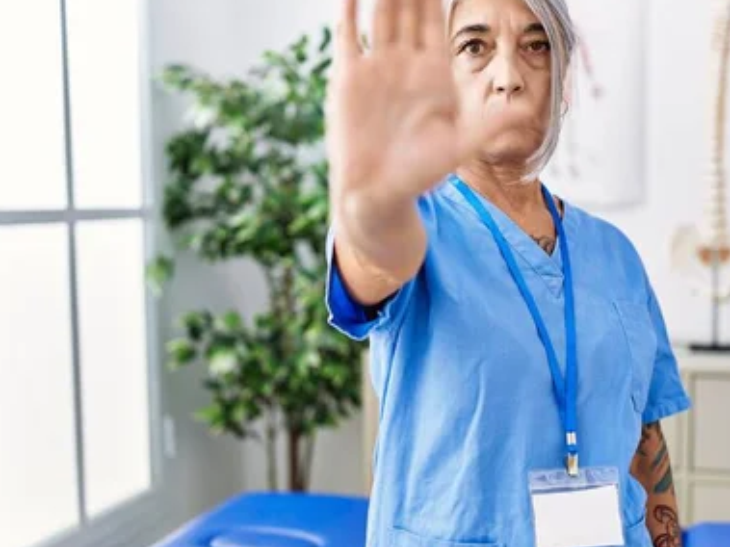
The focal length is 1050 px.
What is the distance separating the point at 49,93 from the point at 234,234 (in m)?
0.60

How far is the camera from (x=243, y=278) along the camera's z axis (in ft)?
11.1

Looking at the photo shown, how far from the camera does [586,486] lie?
88 centimetres

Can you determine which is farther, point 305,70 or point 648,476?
point 305,70

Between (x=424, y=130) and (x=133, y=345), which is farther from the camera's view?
(x=133, y=345)

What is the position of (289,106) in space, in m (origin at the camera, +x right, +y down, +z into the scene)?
(-0.21, -0.47, 2.97)

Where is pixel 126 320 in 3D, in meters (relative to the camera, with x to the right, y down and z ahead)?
(-0.66, 0.13, 2.95)

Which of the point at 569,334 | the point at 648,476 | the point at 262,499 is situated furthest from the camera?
the point at 262,499

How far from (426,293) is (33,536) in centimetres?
195

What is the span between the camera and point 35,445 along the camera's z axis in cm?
254

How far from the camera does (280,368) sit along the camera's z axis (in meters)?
2.80

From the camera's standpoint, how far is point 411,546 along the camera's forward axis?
0.89m

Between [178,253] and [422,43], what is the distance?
8.40ft

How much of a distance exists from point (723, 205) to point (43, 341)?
174cm

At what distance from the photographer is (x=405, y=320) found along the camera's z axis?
0.87 meters

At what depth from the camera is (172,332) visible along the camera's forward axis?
10.3 ft

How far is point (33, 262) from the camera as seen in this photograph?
2.53m

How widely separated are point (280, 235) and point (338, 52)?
6.95ft

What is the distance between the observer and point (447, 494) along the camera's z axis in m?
0.87

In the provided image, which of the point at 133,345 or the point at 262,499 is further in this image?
the point at 133,345

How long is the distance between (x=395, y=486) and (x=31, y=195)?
185 centimetres

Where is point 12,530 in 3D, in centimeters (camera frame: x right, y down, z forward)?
(-80, 59, 244)

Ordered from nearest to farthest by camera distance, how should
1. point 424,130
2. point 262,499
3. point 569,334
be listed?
point 424,130 → point 569,334 → point 262,499
